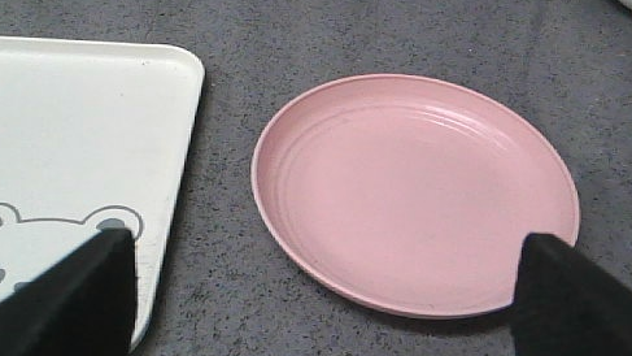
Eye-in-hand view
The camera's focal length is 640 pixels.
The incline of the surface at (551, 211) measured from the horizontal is 35 degrees.
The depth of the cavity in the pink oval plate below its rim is 20 mm.
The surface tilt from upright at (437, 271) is 88 degrees.
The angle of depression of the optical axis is 46 degrees.
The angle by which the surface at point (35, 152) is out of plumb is 89 degrees.
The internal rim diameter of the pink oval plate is 185 mm.
